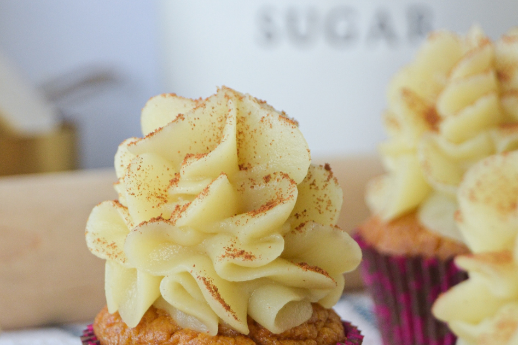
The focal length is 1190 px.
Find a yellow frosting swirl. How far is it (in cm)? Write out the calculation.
Location: (221, 219)
Endpoints: (119, 181), (355, 267)
Size in the image = sqrt((355 - 119)**2 + (267 - 181)**2) = 251 px
Real size ~ 6.0 cm
Depth = focal length * real size / size in the image = 1190 * 6.0 / 251 = 28.4 cm
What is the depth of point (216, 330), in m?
0.278
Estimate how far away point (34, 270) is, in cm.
40.6
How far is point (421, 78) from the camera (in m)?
0.374
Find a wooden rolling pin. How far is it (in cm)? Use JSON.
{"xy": [57, 242], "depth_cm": 40.8}
